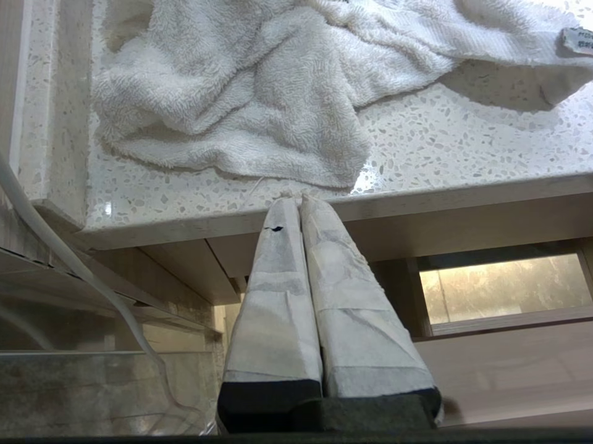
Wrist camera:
the point at (338, 172) z distance from camera: 20.9cm
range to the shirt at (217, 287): shirt not found
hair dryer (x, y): not in view
